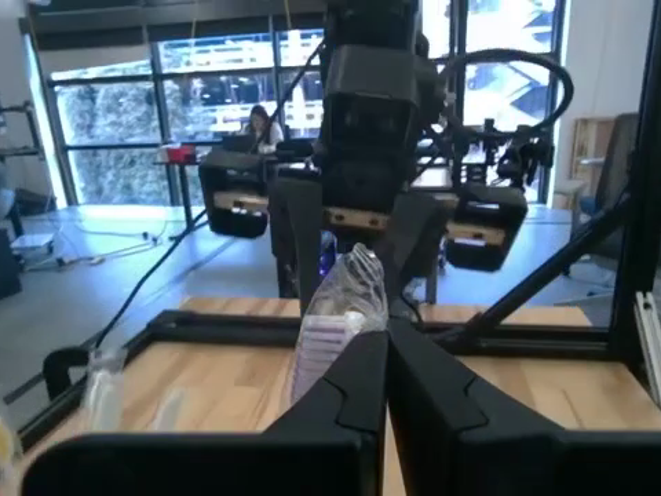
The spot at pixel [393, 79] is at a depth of 22.3 centimeters.
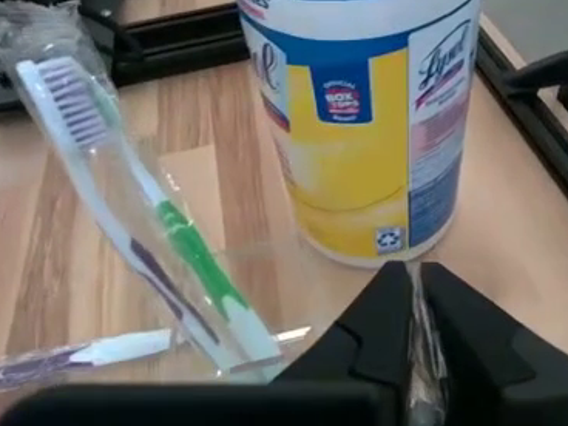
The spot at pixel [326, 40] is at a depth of 18.6 centimeters.
